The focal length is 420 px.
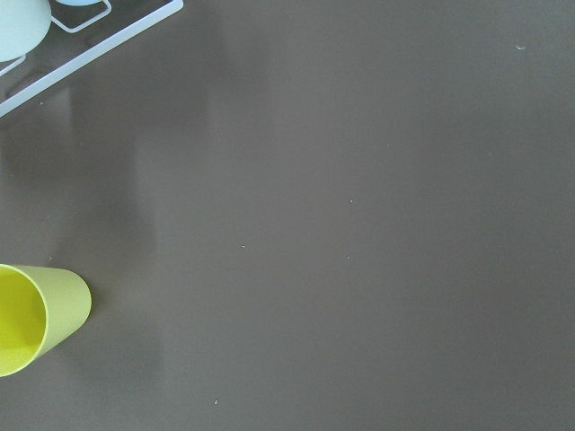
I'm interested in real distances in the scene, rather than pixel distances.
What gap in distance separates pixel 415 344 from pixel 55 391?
31.0 cm

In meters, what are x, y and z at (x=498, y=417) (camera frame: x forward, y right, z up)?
(0.349, 0.176, -0.167)

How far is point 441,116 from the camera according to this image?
14.19 inches

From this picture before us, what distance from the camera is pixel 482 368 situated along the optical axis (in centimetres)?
35.1

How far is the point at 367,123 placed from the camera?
0.362 meters

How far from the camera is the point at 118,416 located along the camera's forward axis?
0.355 meters

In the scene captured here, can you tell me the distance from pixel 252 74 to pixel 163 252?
0.173 meters

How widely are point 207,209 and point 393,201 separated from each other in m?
0.160

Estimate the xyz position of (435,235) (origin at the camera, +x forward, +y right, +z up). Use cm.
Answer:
(35.7, 12.6, -1.5)

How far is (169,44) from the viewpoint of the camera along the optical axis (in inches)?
14.54

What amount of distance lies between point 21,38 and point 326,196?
0.819 feet

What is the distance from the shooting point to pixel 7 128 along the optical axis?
1.209ft

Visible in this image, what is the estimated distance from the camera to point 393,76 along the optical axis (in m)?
0.363

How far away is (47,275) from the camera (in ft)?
1.028

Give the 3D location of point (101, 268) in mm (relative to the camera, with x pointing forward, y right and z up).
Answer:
(361, -162, -43)

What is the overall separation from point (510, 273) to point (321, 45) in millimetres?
255

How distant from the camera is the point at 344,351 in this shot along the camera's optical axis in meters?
0.354

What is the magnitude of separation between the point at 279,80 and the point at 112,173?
6.59 inches
